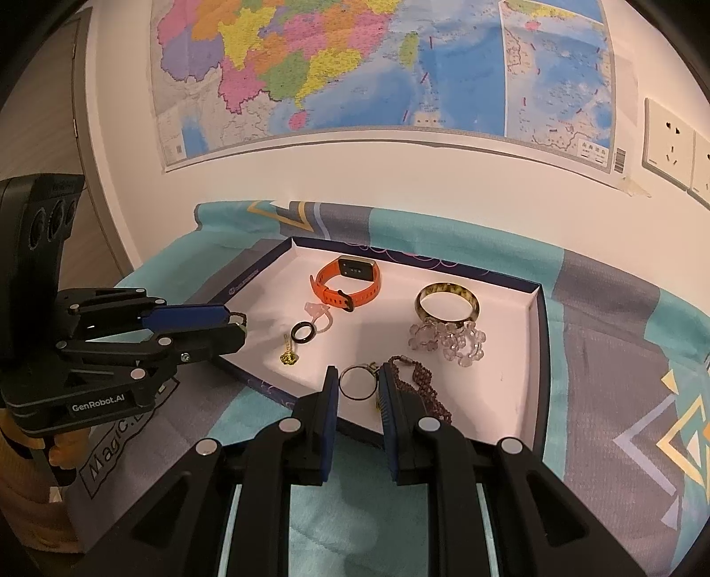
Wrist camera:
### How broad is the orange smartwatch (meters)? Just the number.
0.069

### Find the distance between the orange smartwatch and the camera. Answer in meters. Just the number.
0.291

